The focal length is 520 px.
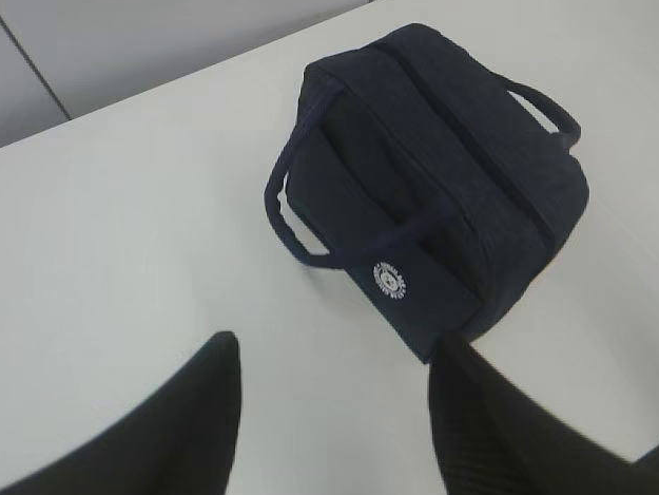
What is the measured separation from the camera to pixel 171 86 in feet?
1.72

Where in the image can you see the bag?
[438, 174]

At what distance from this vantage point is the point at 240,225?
0.45m

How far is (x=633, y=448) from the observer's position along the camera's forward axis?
0.38m

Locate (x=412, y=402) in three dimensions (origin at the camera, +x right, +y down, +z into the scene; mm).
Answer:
(62, 115, 388)

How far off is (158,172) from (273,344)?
195 mm

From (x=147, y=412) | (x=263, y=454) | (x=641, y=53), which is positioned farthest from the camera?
(x=641, y=53)

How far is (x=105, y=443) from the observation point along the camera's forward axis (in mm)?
75

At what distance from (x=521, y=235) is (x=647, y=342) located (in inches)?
9.50

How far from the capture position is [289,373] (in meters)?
0.40

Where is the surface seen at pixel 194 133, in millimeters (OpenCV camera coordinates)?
(-129, -109, 495)

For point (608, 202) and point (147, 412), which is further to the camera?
point (608, 202)

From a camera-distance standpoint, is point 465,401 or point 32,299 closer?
point 465,401

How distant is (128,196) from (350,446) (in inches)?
11.11

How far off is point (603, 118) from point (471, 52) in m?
0.15

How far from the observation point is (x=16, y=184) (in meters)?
0.46

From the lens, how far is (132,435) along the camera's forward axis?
0.253 feet

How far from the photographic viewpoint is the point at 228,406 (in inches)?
4.15
